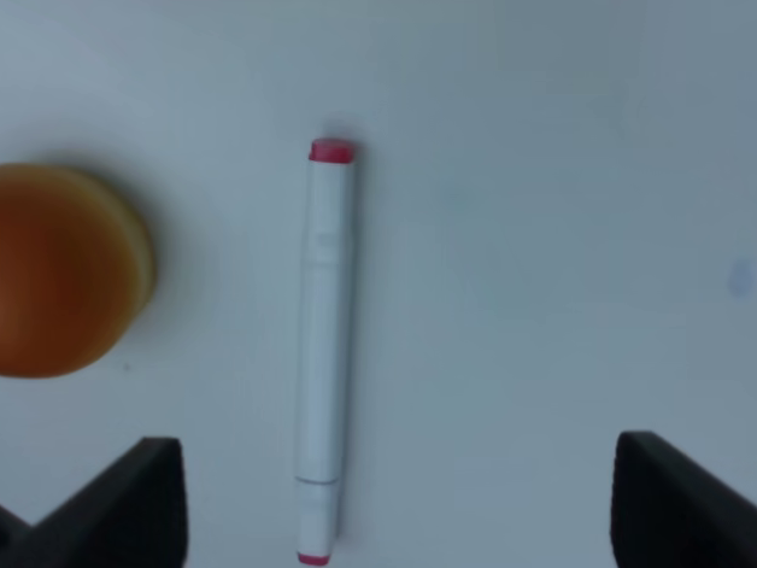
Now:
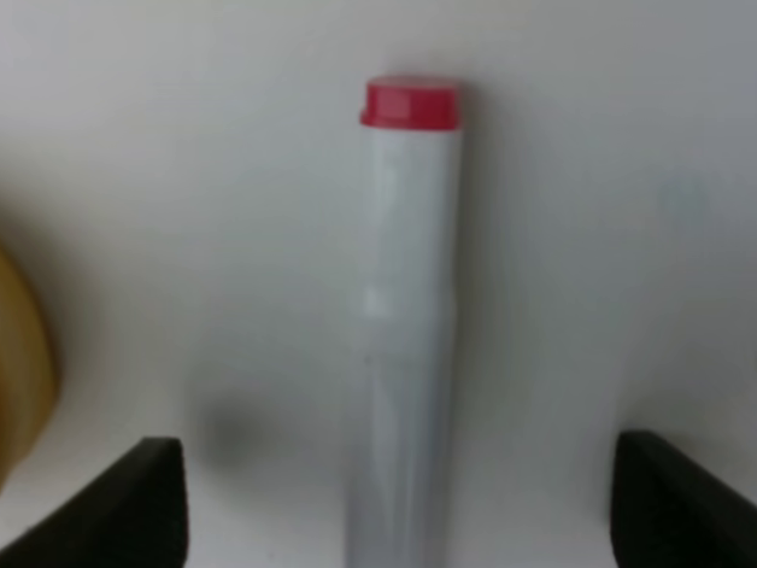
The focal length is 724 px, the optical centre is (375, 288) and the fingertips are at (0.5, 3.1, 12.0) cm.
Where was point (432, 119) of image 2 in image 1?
[339, 158]
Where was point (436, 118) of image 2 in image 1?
[341, 158]
